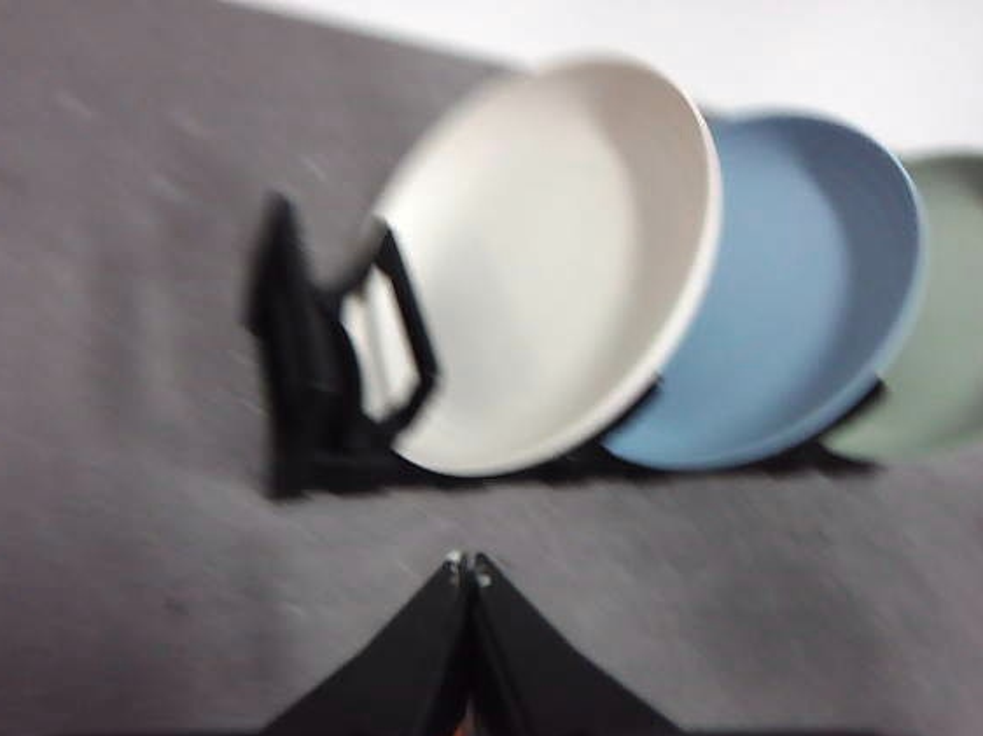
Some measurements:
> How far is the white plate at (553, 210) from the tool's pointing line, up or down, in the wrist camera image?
up 3.2 cm
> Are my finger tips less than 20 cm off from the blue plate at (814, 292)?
nope
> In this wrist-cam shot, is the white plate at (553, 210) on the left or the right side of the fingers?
right
